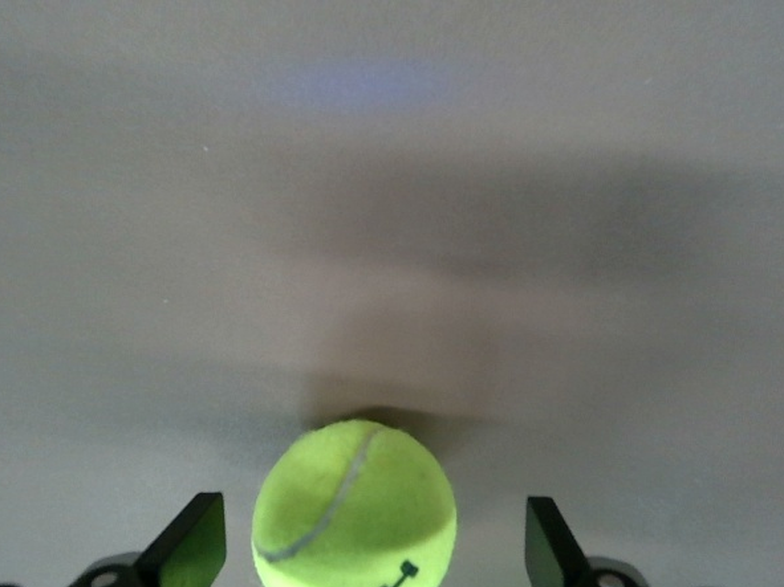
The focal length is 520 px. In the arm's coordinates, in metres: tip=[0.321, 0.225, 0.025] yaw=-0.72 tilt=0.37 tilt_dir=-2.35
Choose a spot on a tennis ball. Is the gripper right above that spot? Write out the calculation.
Tennis ball: at (354, 530)
Going straight down, the gripper lands at: (379, 506)
Error right in the picture ≈ -0.005 m
Error up in the picture ≈ 0.013 m (measured parallel to the ground, though from here the point appears below the landing spot)
Picture right, in the arm's axes = (cos(yaw), sin(yaw)) = (cos(-0.72), sin(-0.72)) = (0.752, -0.659)
Picture up, in the arm's axes = (-sin(yaw), cos(yaw)) = (0.659, 0.752)
Move = error right × picture right + error up × picture up = -0.005 × (0.752, -0.659) + 0.013 × (0.659, 0.752) = (0.005, 0.013) m
Target = tip + move = (0.321, 0.225) + (0.005, 0.013) = (0.326, 0.238) m
Distance to move = √(0.005² + 0.013²) = 0.014 m
Lined up (within 0.02 m)? 0.014 < 0.02, so yes
